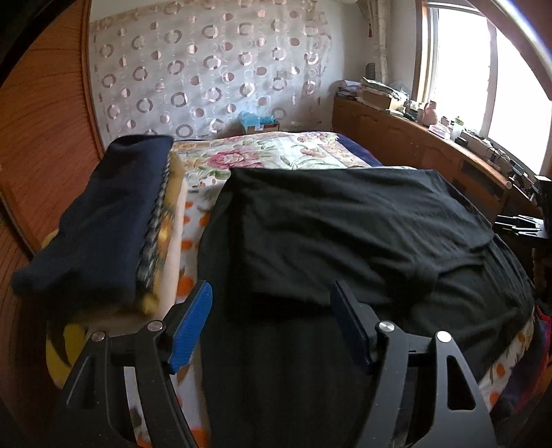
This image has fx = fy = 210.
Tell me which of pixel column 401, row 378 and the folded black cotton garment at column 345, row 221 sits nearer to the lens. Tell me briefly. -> Pixel column 401, row 378.
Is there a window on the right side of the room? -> Yes, there is.
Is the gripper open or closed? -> The gripper is open, with a gap between its fingers.
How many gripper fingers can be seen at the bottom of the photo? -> Two fingers.
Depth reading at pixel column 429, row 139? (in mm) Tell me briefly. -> 1057 mm, roughly.
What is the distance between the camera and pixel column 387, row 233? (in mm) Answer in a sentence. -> The camera is 251 mm from pixel column 387, row 233.
